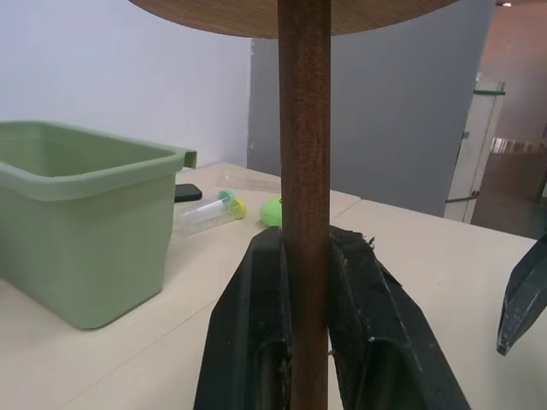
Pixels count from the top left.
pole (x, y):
x=303, y=172
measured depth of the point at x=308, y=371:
86 millimetres.
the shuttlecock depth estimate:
Not in this picture.
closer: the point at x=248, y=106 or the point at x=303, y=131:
The point at x=303, y=131.
